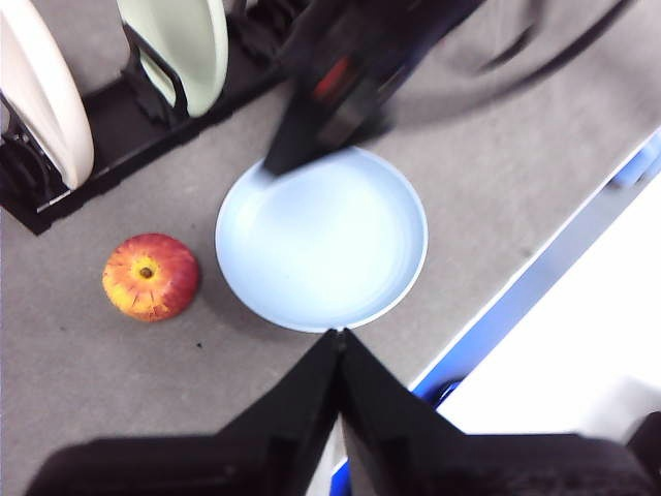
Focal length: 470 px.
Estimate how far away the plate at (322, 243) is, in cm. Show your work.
Actual span ~ 19.6 cm
Opposite edges: (218, 258), (427, 226)
Span in the image = sqrt((427 - 218)**2 + (258 - 226)**2) = 211 px
Depth = focal length * actual span / span in the image = 470 * 19.6 / 211 = 43.7 cm
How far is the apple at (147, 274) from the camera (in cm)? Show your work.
Actual span ~ 7.3 cm
Opposite edges: (110, 256), (192, 297)
Span in the image = sqrt((192 - 110)**2 + (297 - 256)**2) = 92 px
Depth = focal length * actual span / span in the image = 470 * 7.3 / 92 = 37.3 cm
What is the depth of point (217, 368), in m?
0.406
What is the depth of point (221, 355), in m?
0.410
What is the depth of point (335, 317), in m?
0.417
